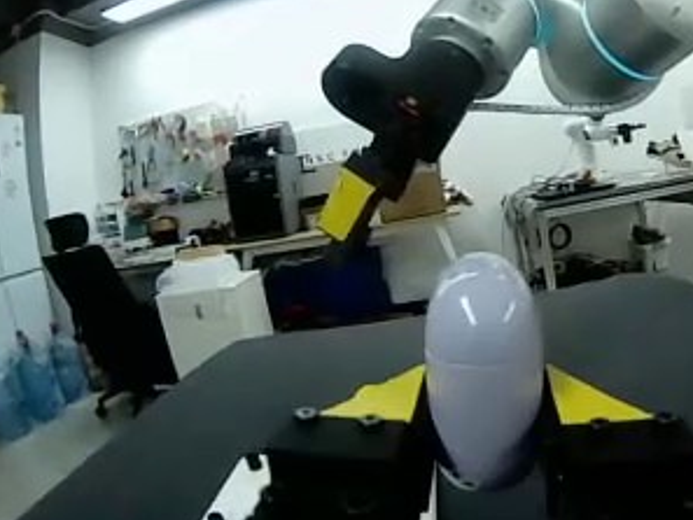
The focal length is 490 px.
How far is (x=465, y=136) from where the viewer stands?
9.723 ft

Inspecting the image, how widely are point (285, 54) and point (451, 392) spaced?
11.339 ft

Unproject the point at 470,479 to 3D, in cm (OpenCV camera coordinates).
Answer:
(2.4, 4.9, 9.8)

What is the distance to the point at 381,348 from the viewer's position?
62.0 centimetres

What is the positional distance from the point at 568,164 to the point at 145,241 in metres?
2.986

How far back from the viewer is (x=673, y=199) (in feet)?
8.197

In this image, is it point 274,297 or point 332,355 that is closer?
point 332,355

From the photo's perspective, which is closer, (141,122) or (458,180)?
(458,180)

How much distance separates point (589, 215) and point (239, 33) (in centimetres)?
276.2

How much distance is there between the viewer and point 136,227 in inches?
140.23

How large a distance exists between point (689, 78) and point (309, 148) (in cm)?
262.2

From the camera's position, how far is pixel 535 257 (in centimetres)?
245.4

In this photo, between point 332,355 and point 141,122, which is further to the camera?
point 141,122

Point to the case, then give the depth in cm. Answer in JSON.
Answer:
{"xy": [484, 364], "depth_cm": 9.1}

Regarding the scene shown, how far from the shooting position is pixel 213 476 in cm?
37.7

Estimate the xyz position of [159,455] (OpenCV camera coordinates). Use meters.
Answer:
(-0.189, 0.187, 0.425)

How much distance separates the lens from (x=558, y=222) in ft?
8.691

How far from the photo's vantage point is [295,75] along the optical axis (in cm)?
320.8
